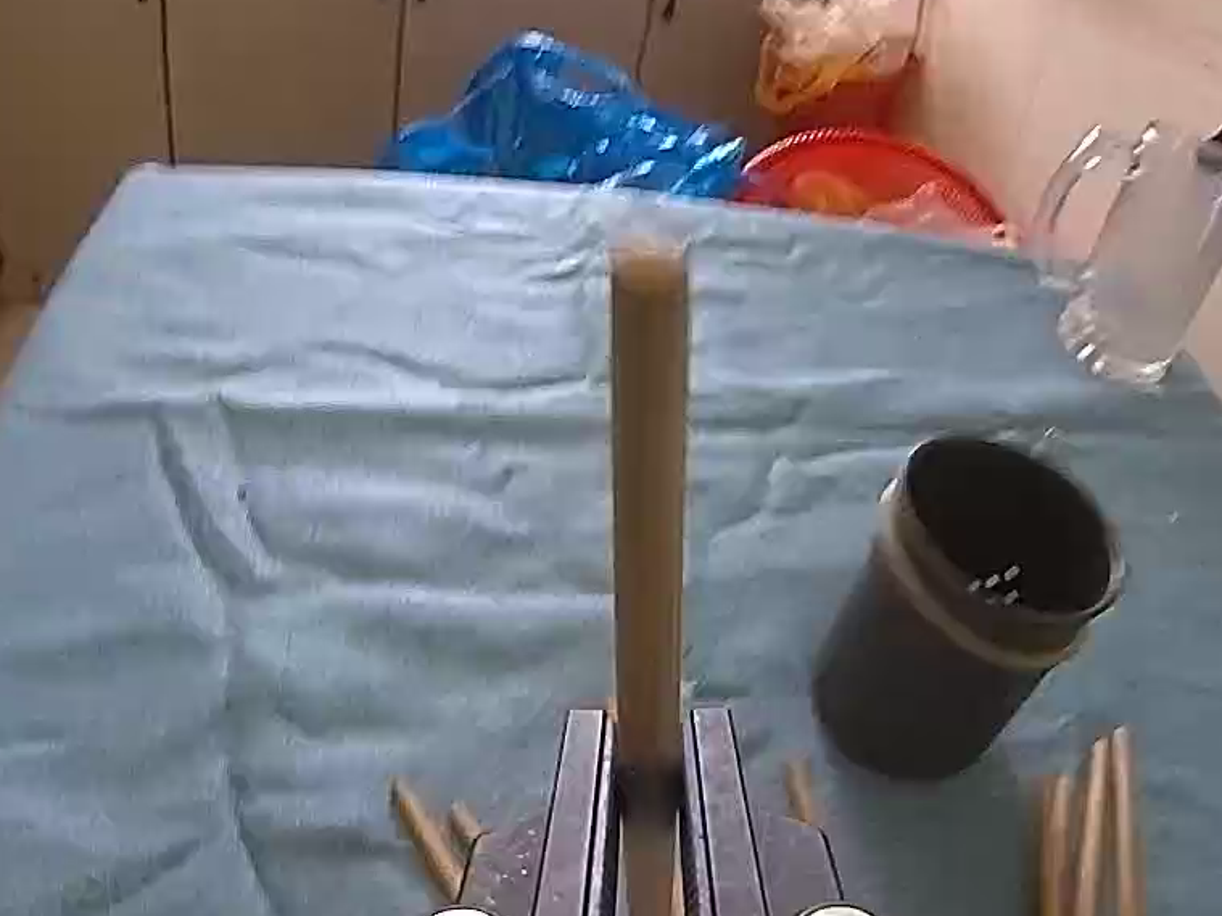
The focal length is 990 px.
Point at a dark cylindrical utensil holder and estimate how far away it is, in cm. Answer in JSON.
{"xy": [992, 509], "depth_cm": 33.2}
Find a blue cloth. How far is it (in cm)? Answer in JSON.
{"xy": [276, 538], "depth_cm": 36.5}
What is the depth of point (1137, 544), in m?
0.46
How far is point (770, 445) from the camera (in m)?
0.46
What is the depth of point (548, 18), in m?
1.35
